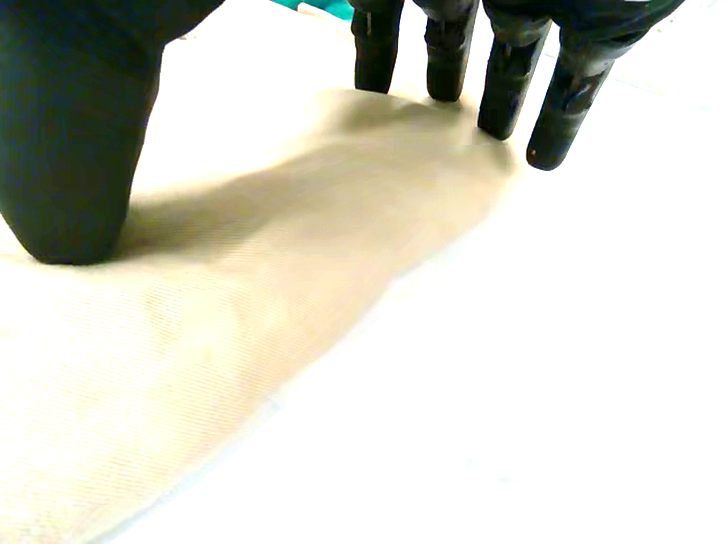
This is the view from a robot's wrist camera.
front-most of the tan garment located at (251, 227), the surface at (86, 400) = the surface at (86, 400)
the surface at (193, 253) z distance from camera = 9.9 cm
